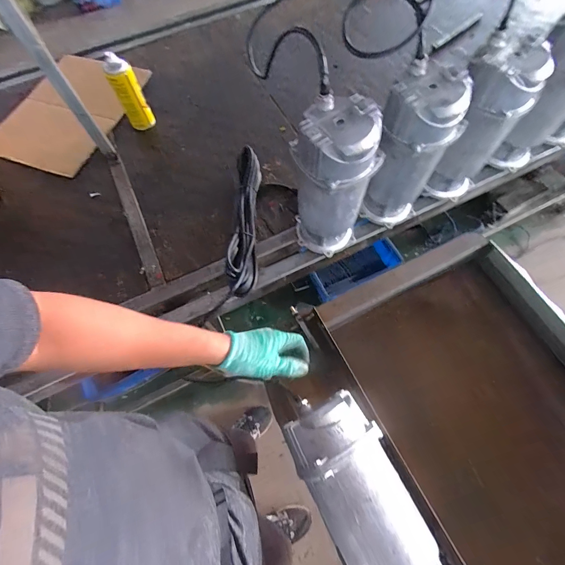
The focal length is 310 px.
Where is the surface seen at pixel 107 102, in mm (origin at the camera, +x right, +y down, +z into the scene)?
(-603, -618, 1083)

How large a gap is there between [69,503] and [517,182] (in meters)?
2.133

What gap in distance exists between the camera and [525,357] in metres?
0.694

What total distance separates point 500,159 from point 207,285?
2.517 feet

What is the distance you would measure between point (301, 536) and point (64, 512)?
1.228 m

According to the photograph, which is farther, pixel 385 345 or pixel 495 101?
pixel 385 345

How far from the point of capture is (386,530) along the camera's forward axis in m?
0.396

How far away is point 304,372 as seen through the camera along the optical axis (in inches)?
19.18

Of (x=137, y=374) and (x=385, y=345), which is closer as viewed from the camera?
(x=385, y=345)

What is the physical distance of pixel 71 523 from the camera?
0.191m

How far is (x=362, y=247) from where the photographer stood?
0.764 m

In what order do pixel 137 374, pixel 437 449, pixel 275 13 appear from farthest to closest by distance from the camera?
1. pixel 137 374
2. pixel 275 13
3. pixel 437 449

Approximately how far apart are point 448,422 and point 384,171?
0.608 metres

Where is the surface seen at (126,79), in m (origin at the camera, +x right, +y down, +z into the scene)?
(-0.393, -0.514, 0.795)

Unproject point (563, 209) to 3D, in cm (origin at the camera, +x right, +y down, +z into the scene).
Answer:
(144.1, -37.2, 161.4)

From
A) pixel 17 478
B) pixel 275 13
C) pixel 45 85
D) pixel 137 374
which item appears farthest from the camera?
pixel 137 374

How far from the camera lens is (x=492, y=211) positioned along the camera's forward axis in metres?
1.655

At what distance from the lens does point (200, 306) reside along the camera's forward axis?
0.670 metres

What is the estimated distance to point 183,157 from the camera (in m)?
0.866

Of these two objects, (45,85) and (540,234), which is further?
(540,234)

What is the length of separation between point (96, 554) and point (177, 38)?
1.466 m

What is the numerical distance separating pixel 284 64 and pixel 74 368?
3.100 feet

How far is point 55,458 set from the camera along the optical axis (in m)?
0.202
